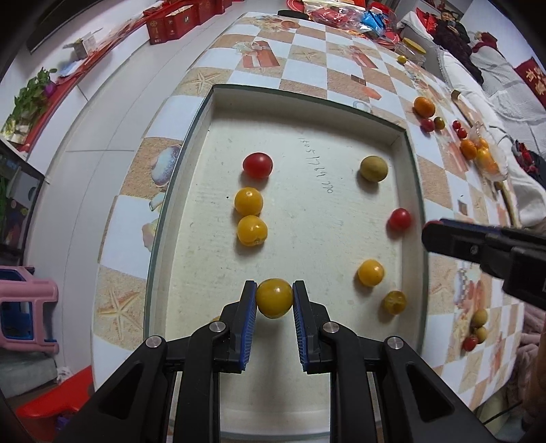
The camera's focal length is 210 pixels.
Roughly how much farther back than the spot at pixel (x=190, y=232) is the spot at pixel (x=297, y=57)?
Answer: 8.4 cm
Give me the depth of the spot at pixel (x=141, y=316).
Answer: 13.6 cm
Along the viewing direction, how far away is the spot at pixel (x=284, y=335)?
Answer: 14.6 cm
Give me the depth of the spot at pixel (x=164, y=182).
Answer: 16.3 cm
From the camera, how far is the spot at pixel (x=300, y=365)?
Answer: 14.2 cm
How far away from the viewer does the spot at pixel (x=183, y=116) sit?
Answer: 18.2 cm
